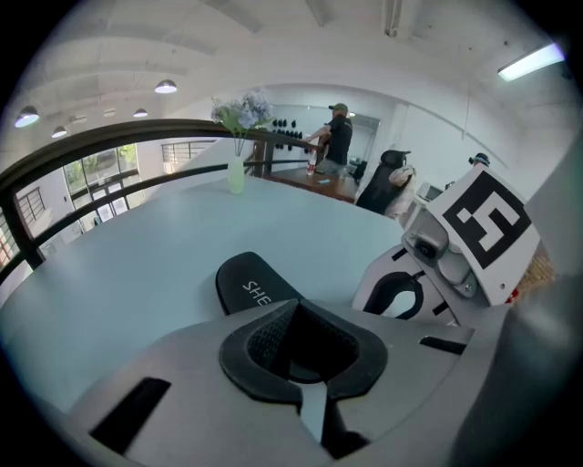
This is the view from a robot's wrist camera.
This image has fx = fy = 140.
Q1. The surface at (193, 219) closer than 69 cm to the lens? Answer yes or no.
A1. Yes

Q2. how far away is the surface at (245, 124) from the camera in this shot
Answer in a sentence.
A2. The distance between the lens and the surface at (245, 124) is 28.2 cm.

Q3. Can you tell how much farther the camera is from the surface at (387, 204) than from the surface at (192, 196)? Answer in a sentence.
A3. Taking the surface at (192, 196) as the reference, the surface at (387, 204) is farther away by 59.4 cm.

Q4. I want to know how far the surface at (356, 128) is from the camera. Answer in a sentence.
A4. The distance from the camera to the surface at (356, 128) is 339.0 cm.

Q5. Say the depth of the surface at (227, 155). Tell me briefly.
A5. The surface at (227, 155) sits 212.3 cm from the camera.

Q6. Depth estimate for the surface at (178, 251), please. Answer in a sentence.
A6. In camera coordinates, the surface at (178, 251) has a depth of 19.6 cm.

